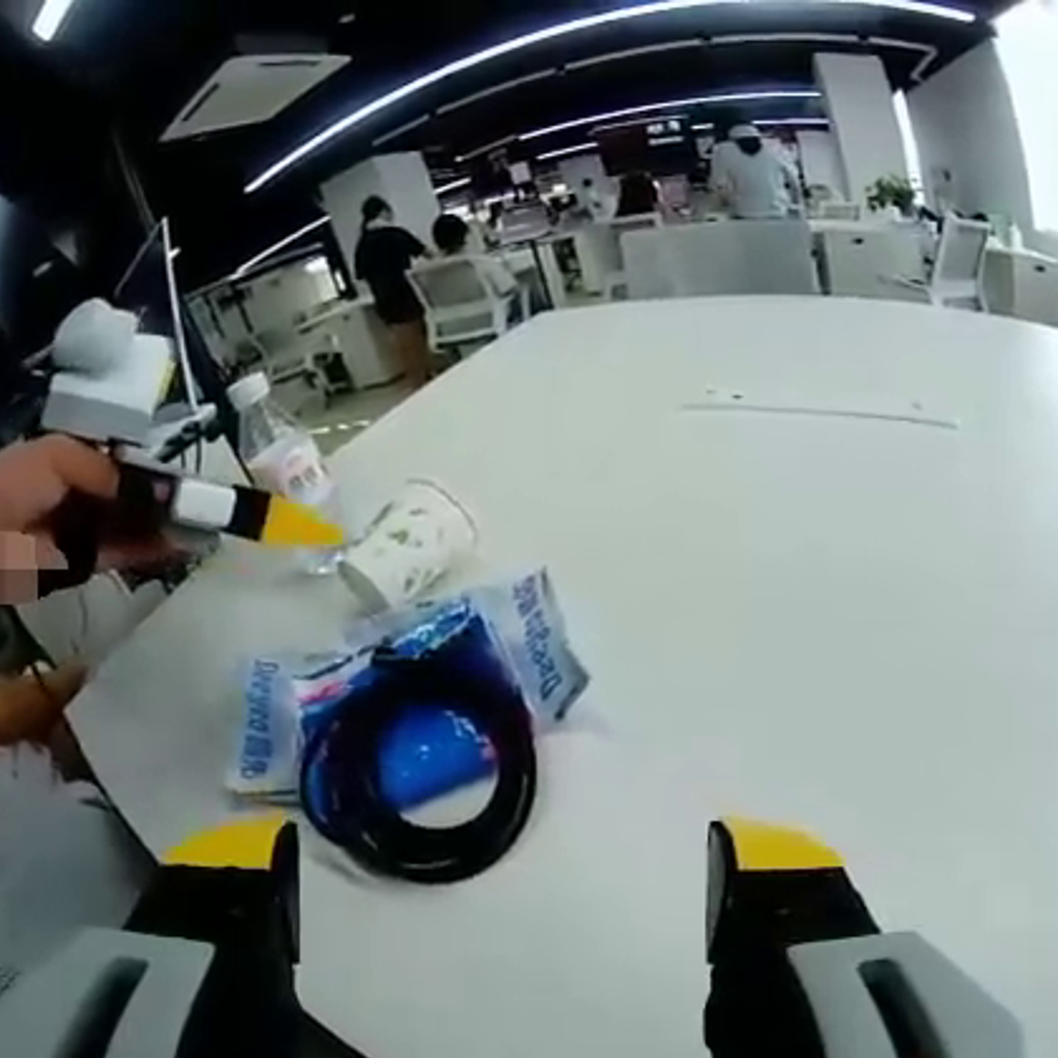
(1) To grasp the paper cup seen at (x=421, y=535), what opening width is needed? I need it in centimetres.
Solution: I'd put it at 5.7 cm.
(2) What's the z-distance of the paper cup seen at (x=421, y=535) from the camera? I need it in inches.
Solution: About 13.5 in from the camera.
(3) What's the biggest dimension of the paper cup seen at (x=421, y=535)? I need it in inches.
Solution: About 3.6 in, I think.
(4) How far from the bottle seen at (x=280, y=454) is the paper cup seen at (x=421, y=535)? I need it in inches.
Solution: roughly 5.3 in
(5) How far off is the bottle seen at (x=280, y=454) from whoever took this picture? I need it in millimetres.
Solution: Its depth is about 374 mm.
